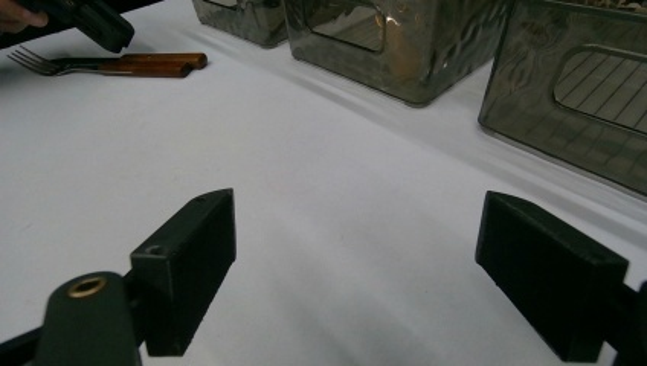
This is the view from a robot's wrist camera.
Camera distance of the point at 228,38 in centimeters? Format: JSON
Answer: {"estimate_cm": 36.7}
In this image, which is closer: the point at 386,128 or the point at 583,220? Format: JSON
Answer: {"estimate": "point at 583,220"}
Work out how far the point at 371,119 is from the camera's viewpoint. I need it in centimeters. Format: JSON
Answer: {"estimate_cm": 23.0}
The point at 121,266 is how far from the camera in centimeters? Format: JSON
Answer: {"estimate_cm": 16.7}
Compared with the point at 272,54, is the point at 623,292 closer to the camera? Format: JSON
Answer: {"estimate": true}
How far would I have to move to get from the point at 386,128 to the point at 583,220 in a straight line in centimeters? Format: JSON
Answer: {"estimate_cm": 11.7}
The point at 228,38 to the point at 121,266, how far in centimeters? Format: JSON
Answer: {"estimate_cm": 28.4}
